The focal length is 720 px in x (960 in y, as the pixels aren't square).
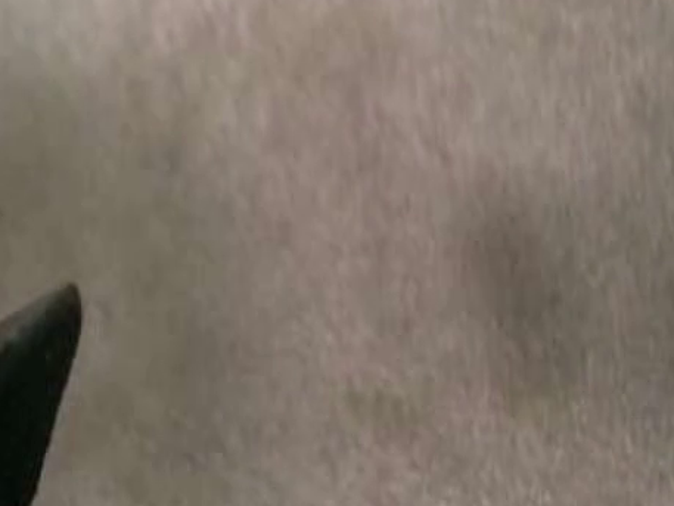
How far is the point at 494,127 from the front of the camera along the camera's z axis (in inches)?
10.52

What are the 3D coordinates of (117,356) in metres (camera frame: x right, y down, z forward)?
(-0.096, 0.034, 0.308)

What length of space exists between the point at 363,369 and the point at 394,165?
0.201ft

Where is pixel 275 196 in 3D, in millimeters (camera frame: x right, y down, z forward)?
(-26, -17, 297)

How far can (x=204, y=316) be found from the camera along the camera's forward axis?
30.1cm

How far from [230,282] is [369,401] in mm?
71

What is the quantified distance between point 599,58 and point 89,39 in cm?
21.1

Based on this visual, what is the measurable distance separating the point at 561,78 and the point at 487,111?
2.7 centimetres

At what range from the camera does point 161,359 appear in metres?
0.303

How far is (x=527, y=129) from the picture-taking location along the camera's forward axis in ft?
0.865

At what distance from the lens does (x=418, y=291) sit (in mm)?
276

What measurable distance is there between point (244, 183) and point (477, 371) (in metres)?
0.112

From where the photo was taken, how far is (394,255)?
0.281 m

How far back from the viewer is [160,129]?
0.306m

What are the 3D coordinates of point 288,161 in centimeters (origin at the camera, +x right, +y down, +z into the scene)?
(-2.0, -2.8, 29.7)

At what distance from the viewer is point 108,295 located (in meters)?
0.313

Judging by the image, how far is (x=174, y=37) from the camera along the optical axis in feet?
1.002

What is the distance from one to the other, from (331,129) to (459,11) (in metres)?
0.060
